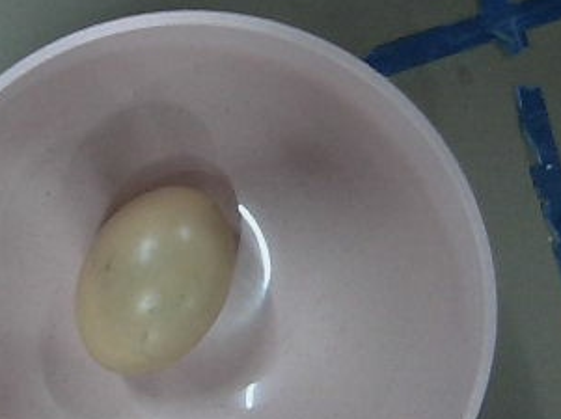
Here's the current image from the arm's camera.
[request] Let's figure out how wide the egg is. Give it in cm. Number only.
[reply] 4.1
